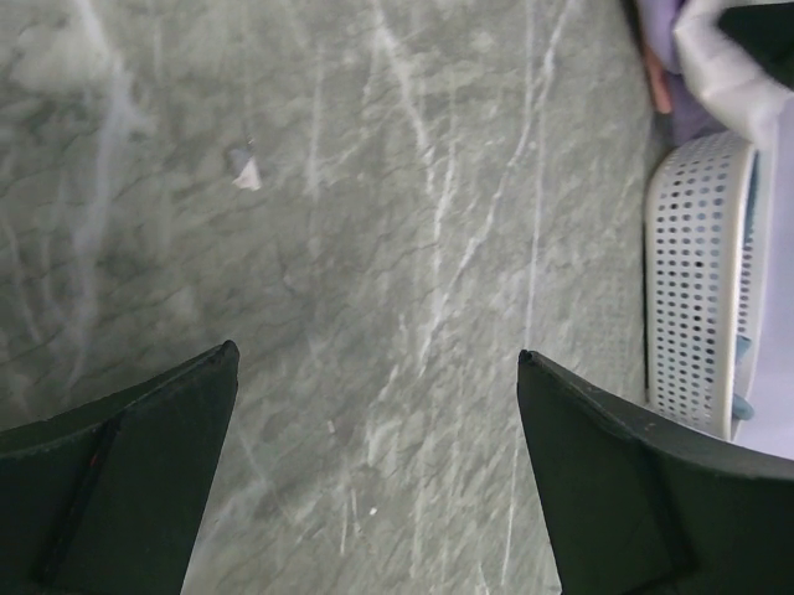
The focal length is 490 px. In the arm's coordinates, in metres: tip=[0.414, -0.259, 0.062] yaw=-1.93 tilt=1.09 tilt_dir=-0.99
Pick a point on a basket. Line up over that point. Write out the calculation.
Basket: pixel (704, 272)
Spot straight below the gripper: (287, 341)
Error right in the image ≈ 0.424 m
Error up in the image ≈ 0.023 m
Image right, in the arm's axes = (cos(yaw), sin(yaw)) = (cos(-1.93), sin(-1.93)) = (-0.352, -0.936)
Image up, in the arm's axes = (-sin(yaw), cos(yaw)) = (0.936, -0.352)
Move = error right × image right + error up × image up = 0.424 × (-0.352, -0.936) + 0.023 × (0.936, -0.352) = (-0.128, -0.405) m
New position = tip + move = (0.414, -0.259) + (-0.128, -0.405) = (0.286, -0.664) m
Length of the move = √((-0.128)² + (-0.405)²) = 0.425 m
Lined up before moving (within 0.02 m)? 0.425 ≥ 0.02, so no
